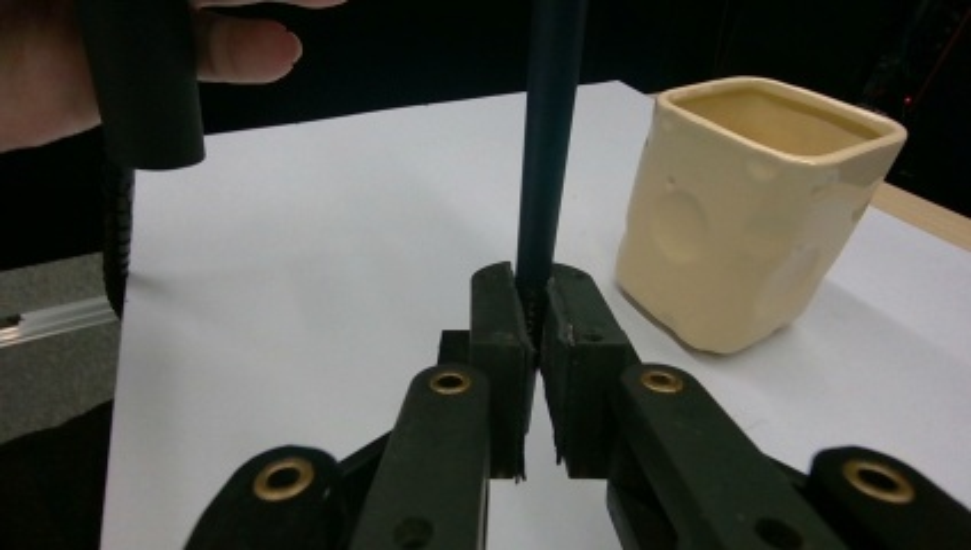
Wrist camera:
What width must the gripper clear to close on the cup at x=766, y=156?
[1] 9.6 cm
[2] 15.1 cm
1
